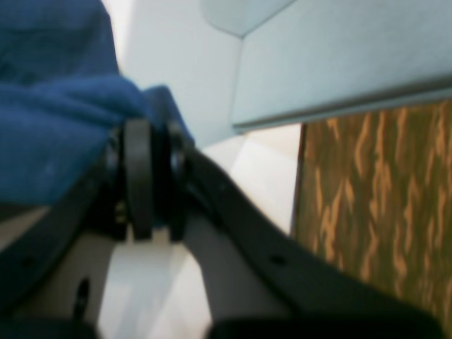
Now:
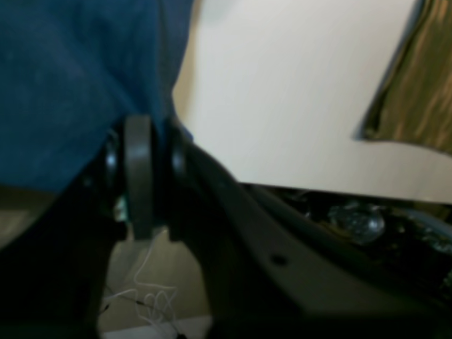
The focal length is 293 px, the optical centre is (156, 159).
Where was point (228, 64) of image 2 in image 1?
out of view
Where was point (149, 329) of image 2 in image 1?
out of view
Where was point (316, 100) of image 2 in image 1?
out of view
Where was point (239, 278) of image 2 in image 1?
on the gripper
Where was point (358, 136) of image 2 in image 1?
out of view
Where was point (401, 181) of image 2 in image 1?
out of view
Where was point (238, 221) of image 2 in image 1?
on the gripper
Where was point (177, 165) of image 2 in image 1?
on the gripper
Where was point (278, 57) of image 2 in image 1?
out of view
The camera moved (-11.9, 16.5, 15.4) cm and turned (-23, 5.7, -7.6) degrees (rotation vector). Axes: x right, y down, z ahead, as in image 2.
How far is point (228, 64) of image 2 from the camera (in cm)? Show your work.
In image 1: out of view, so can't triangulate
Depth ≈ 18.5 cm
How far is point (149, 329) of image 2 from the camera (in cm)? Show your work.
In image 1: out of view, so can't triangulate
Depth ≈ 147.2 cm
